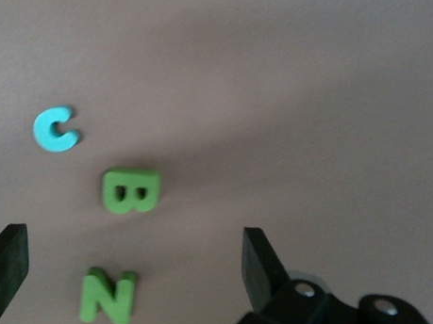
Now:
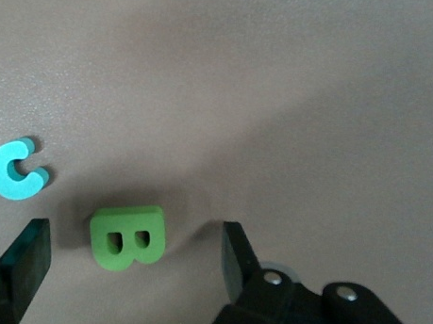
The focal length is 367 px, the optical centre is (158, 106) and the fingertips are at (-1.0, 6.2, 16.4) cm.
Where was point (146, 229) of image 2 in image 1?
[146, 186]
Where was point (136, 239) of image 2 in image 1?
[136, 193]
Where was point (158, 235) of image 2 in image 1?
[154, 192]
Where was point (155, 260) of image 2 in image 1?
[148, 210]
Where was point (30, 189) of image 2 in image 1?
[64, 145]
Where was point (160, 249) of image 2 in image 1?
[153, 202]
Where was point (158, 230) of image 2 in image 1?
[155, 188]
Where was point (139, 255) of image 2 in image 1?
[136, 205]
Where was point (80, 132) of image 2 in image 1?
[108, 107]
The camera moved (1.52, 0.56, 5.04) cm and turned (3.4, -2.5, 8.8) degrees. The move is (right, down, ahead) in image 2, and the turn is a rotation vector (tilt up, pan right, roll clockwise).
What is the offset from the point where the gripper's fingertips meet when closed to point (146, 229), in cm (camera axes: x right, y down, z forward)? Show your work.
In image 1: (146, 186)
Lens distortion: small
Without the rotation = (146, 186) rotated by (-3.4, 2.5, -8.8) degrees = (176, 209)
Shift in x = 176 − 146 = 30 px
Pixels from centre = 176 − 158 = 18 px
Depth = (focal length × move right − pixels from centre × move ahead) / shift = (367 × 1.52 − 18 × 5.04) / 30 = (557.84 − 90.72) / 30 = 467.12 / 30 = 15.6 cm
Right of the camera = (x − centre x) × depth / focal length = (146 − 158) × 15.6 / 367 = -0.5 cm
Down from the camera = (y − centre y) × depth / focal length = (229 − 106) × 15.6 / 367 = 5.2 cm
From the fingertips = (right, down, depth) − fingertips = (-0.5, 5.2, 15.6) − (-1.0, 6.2, 16.4) = (0.5, -1.0, -0.8) cm
Between the fingers? maybe
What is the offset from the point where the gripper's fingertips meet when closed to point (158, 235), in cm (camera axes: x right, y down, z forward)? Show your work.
In image 1: (154, 192)
Lens distortion: small
Without the rotation = (154, 192) rotated by (-3.4, 2.5, -8.8) degrees = (185, 214)
Shift in x = 185 − 158 = 27 px
Pixels from centre = 185 − 158 = 27 px
Depth = (focal length × move right − pixels from centre × move ahead) / shift = (367 × 1.52 − 27 × 5.04) / 27 = (557.84 − 136.08) / 27 = 421.76 / 27 = 15.6 cm
Right of the camera = (x − centre x) × depth / focal length = (158 − 158) × 15.6 / 367 = 0.0 cm
Down from the camera = (y − centre y) × depth / focal length = (235 − 106) × 15.6 / 367 = 5.5 cm
From the fingertips = (right, down, depth) − fingertips = (0.0, 5.5, 15.6) − (-1.0, 6.2, 16.4) = (1.0, -0.7, -0.8) cm
Between the fingers? yes
